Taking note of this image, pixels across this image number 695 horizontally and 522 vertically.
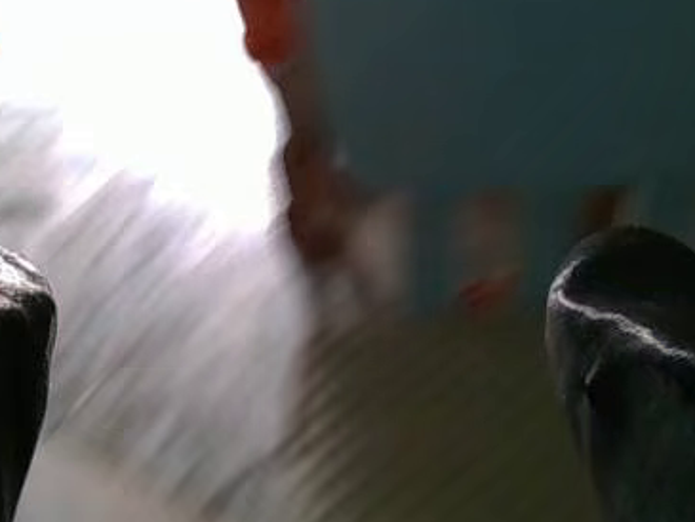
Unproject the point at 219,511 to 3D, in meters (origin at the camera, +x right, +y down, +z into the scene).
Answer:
(-0.155, 0.305, 0.933)

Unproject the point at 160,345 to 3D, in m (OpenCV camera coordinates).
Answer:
(-0.274, 0.125, 1.125)

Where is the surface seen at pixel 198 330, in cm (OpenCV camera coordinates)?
(-22.0, 10.3, 114.0)

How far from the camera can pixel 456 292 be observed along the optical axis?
2.267 ft

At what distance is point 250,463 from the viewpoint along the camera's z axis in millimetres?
982

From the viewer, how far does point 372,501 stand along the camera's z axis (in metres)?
0.569

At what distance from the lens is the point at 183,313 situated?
1.166 metres

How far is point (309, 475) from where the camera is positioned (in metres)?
0.587

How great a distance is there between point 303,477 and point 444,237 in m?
0.228

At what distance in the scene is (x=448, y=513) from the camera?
0.560 metres

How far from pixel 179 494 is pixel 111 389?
203mm

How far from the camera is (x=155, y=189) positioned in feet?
4.622

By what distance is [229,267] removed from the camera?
48.52 inches

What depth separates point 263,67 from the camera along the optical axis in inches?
40.02
